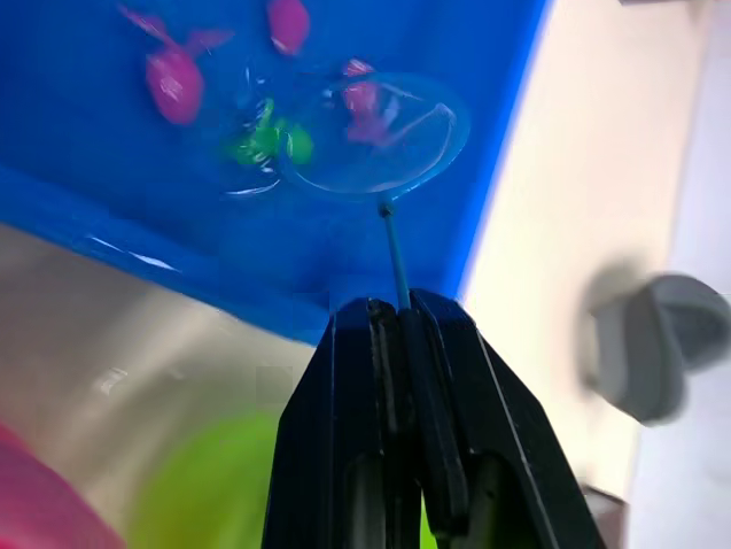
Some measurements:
What's farther from the viewpoint: the pink fish at (360, 100) or point (145, 39)? Answer: The pink fish at (360, 100) is farther.
Relative to the camera, is point (496, 157) farther off than point (673, 163)? Write 1 for yes and 0 for no. Answer: 0
Depth to point (312, 257), please. Answer: 19.9 cm.
From the camera's point of view, is point (180, 108) or point (425, 304) farther away? Answer: That's point (180, 108).
What distance separates the pink fish at (360, 100) from point (496, 157)? Answer: Around 6.1 cm.
What's the z-distance of point (347, 325) from the camera? Answer: About 7.4 cm.
What's the straight distance from point (425, 304) over to point (180, 108)? Answer: Around 12.9 cm, point to point.
